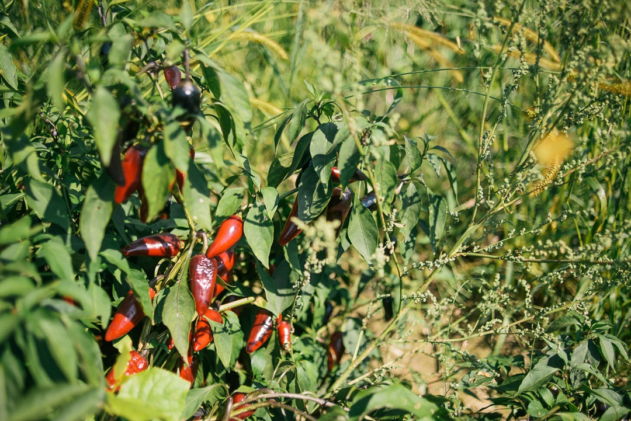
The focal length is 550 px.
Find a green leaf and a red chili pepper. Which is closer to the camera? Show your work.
Green leaf: pixel (96, 214), depth ≈ 48.3 cm
Red chili pepper: pixel (203, 281), depth ≈ 60.2 cm
Depths: 48.3 < 60.2
Closer to the camera: green leaf
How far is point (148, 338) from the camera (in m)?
0.637
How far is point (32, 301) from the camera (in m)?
0.404
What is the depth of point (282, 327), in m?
0.739
